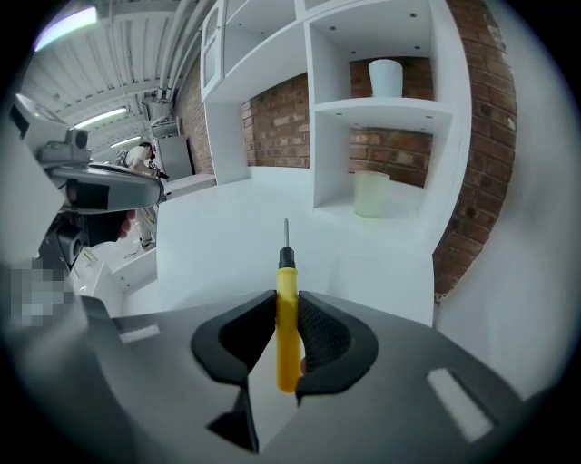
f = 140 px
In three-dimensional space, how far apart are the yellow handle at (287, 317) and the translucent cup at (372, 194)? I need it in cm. Roughly 29.3 centimetres
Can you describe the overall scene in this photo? A gripper with black fingers holds a yellow screwdriver pointing away from the camera, above a white surface. Behind it are white shelves with two cups on them, set against a brick wall. On the left, the view opens into a larger room with ceiling lights and some equipment.
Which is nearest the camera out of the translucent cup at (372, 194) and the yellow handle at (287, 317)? The yellow handle
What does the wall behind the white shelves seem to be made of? It seems to be made of brick.
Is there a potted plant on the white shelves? No, there is no potted plant on the shelves.
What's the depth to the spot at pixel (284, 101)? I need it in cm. Roughly 57.7 centimetres
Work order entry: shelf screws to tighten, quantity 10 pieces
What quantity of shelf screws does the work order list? The work order lists 10 pieces.
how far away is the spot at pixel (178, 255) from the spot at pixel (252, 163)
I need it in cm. Roughly 93.4 centimetres
